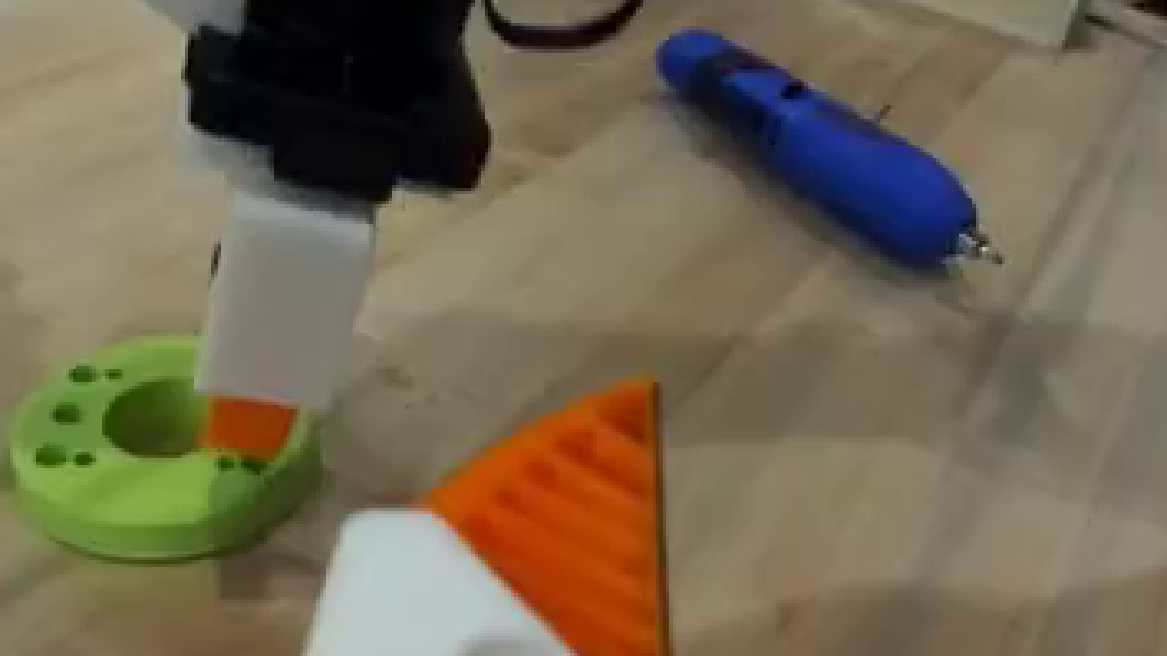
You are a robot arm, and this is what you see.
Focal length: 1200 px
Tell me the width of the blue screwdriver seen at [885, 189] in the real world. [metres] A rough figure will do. Probably around 0.04 m.
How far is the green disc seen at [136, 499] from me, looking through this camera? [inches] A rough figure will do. Close to 14 in.
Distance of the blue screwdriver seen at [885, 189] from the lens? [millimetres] Depth: 538 mm.
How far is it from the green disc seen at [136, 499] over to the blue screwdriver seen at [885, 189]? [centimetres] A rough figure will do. It comes to 34 cm.
